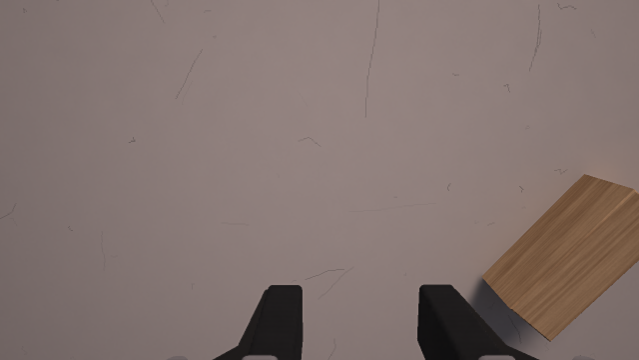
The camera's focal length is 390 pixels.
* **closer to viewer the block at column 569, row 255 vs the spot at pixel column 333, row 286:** the block at column 569, row 255
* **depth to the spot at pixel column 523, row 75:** 7 inches
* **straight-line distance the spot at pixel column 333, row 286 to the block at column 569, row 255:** 4 inches
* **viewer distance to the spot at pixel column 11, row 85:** 7 inches
